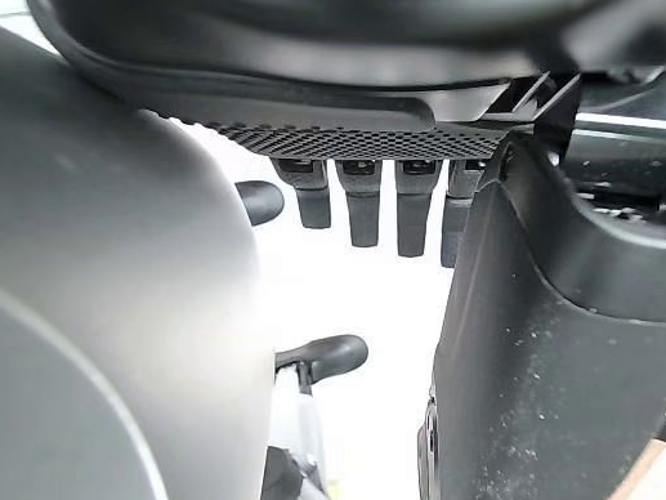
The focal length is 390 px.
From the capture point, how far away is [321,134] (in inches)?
3.18

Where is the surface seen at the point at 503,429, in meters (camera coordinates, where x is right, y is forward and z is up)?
(0.029, 0.061, -0.031)

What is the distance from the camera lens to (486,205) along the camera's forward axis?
0.066m

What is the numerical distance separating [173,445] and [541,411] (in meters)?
0.062

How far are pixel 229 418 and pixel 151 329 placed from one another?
26 millimetres

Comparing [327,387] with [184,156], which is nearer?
[184,156]

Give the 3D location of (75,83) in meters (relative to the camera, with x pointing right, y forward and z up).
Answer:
(-0.046, 0.080, 0.030)

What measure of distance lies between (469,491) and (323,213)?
122mm

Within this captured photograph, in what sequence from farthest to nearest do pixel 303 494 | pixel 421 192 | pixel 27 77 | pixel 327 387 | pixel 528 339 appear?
pixel 327 387
pixel 303 494
pixel 421 192
pixel 27 77
pixel 528 339

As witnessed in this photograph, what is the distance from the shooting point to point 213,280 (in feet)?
0.282

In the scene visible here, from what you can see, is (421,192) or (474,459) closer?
(474,459)

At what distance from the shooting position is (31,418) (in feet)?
0.188

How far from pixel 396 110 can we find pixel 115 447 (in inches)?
2.62

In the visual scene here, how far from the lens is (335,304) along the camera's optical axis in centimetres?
61.5

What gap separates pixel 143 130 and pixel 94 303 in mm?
39

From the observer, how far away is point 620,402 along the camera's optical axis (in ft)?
0.175

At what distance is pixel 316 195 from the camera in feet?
0.522

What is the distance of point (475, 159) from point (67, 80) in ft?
0.299

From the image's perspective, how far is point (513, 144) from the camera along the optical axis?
6.1cm

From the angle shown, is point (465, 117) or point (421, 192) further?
point (421, 192)

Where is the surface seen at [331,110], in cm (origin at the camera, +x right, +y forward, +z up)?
(0.0, 6.5, 2.2)

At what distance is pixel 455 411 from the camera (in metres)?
0.076

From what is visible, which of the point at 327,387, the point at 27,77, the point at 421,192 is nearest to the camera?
the point at 27,77
